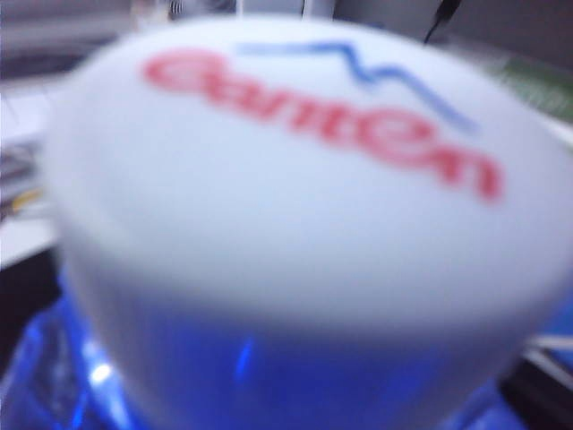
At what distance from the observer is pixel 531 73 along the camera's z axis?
14.37 inches

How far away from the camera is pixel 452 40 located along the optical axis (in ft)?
1.358

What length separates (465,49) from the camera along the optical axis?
0.405 m

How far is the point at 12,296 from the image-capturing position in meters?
0.268

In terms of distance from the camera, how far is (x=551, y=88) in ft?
1.116

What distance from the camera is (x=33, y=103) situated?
1.519ft

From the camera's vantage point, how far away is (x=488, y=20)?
38.8 centimetres

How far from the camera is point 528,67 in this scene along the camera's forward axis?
0.374m

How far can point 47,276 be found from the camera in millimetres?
281

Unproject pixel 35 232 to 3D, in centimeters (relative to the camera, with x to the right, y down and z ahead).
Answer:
(-21.3, 1.6, 34.0)
